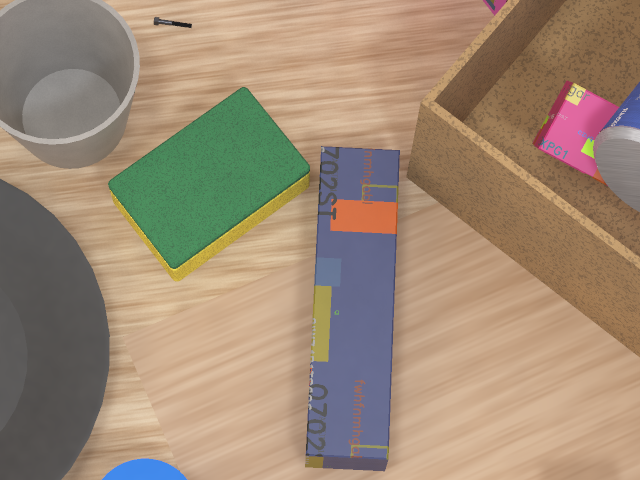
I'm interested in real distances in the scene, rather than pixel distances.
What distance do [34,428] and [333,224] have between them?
0.647 feet

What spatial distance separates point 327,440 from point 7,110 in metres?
0.259

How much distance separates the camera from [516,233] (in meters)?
0.998

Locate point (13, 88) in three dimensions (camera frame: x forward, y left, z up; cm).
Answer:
(103.7, 17.4, 8.6)

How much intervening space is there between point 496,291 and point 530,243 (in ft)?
0.159

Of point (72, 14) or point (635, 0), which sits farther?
point (635, 0)

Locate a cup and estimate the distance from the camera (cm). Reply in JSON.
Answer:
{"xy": [66, 78], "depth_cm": 106.1}

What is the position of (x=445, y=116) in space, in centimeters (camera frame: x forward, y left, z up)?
(93.4, -6.4, 6.3)

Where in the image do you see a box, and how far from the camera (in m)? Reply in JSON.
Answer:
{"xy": [353, 310], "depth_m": 0.988}

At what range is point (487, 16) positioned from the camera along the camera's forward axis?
3.548 ft

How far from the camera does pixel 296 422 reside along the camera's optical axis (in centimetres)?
100.9

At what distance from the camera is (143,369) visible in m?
1.016

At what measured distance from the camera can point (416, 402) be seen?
1.013 m

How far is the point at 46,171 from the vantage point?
104.9cm

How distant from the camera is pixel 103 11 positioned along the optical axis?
0.997 meters

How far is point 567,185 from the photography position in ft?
3.439

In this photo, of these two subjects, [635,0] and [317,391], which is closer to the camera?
[317,391]

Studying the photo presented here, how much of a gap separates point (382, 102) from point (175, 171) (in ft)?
0.438
